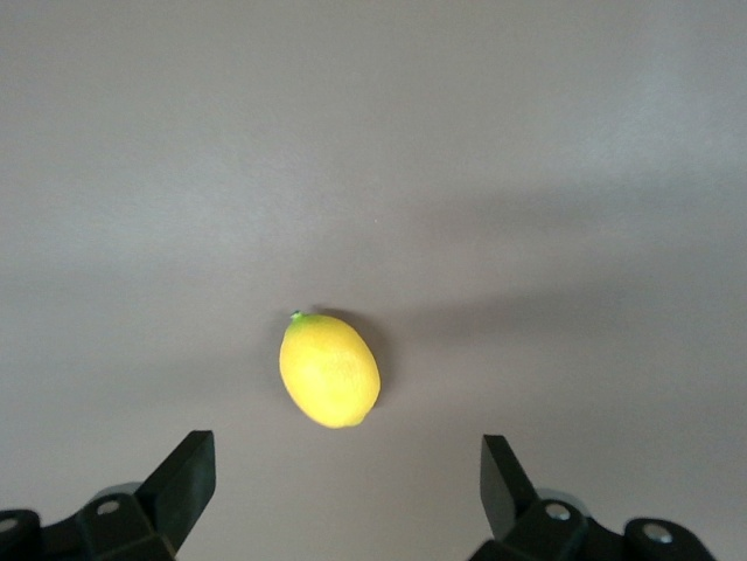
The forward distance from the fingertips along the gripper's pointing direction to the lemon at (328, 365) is 13.6 cm.
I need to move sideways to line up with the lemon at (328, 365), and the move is 2.2 cm left.
